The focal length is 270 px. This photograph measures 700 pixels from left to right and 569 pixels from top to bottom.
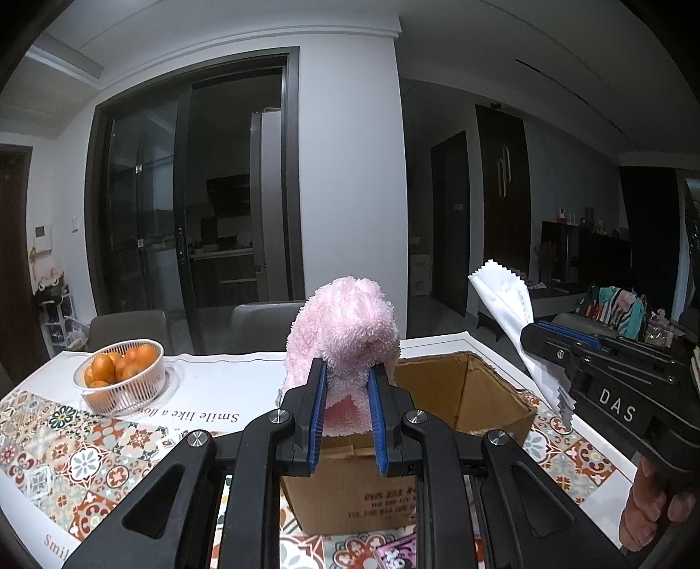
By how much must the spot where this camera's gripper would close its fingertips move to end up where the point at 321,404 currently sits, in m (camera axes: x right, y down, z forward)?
(-0.009, 0.002, -0.042)

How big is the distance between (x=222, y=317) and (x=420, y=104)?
10.787ft

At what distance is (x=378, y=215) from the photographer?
4.601 feet

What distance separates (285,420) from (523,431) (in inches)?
8.94

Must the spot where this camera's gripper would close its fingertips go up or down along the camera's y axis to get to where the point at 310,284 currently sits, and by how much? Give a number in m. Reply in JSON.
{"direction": "up", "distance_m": 0.108}

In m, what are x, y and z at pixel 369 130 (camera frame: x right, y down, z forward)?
(0.123, -0.915, 1.269)

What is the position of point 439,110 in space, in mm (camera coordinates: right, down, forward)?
(1070, -2166, 2432)

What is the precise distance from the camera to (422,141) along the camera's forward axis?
317.3 cm

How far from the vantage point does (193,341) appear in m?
1.543

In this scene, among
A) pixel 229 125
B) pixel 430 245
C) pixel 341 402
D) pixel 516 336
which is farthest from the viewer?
pixel 430 245

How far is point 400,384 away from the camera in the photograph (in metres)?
0.317

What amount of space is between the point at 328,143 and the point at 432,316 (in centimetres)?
220.0

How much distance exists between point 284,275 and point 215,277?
212.0 centimetres

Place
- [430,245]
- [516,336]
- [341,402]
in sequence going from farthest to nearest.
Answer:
[430,245], [516,336], [341,402]

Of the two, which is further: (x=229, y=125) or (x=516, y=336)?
(x=229, y=125)

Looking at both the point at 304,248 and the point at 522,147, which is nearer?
the point at 304,248

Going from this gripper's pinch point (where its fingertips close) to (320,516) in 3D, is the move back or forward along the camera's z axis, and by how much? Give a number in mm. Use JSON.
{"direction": "forward", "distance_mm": 59}

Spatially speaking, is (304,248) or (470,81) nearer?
(304,248)

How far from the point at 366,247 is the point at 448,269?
2.102 m

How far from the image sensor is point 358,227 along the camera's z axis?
1406 millimetres

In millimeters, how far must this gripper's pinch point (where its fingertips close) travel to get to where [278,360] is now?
526

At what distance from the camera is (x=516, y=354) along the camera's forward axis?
1882mm

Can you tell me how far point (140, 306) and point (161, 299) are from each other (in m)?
0.201

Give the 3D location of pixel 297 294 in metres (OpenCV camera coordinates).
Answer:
(-0.274, -0.016, 1.481)

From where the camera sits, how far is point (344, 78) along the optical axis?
1160 mm

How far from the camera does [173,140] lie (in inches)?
47.45

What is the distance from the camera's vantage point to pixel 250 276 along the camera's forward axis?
10.571 feet
